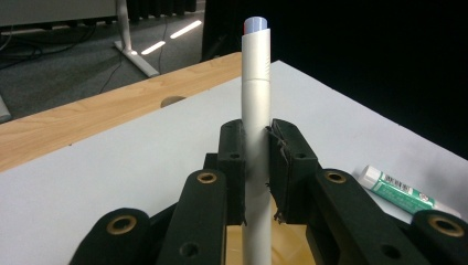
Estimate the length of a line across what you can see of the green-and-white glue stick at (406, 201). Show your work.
Real span ≈ 2.5 cm
Endpoints: (403, 209), (413, 188)
Span in the image = √((413 - 403)² + (209 - 188)²) = 23 px
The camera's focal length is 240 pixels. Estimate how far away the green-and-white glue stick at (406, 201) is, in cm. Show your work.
Distance = focal length · real span / span in the image = 240 · 2.5 / 23 = 26.1 cm
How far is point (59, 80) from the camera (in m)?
1.30
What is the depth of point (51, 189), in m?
0.21
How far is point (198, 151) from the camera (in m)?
0.28
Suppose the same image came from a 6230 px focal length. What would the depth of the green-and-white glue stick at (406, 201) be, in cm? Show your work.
Distance = focal length · real span / span in the image = 6230 · 2.5 / 23 = 677.2 cm
